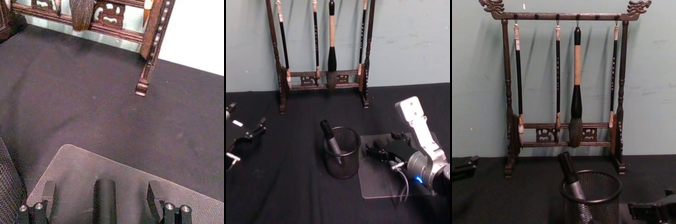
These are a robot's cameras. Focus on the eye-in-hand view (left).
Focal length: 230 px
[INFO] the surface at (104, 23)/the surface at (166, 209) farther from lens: The surface at (104, 23)
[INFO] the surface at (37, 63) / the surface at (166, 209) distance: 0.285 metres
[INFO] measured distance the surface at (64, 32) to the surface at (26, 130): 0.226 metres
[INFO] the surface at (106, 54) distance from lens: 0.374 metres
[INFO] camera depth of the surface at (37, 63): 0.342 metres
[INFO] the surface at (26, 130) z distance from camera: 0.253 metres
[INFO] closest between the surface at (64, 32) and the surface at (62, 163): The surface at (62, 163)
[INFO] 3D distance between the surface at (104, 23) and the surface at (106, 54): 0.067 metres
